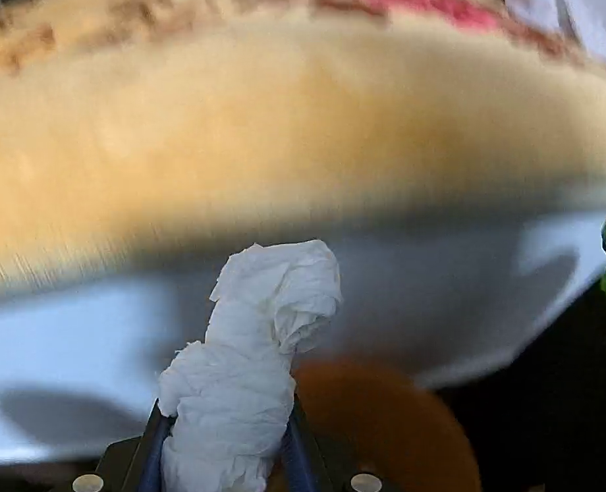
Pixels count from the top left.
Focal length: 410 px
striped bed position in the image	no striped bed in this image
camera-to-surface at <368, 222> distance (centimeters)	19.6
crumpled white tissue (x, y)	<247, 386>
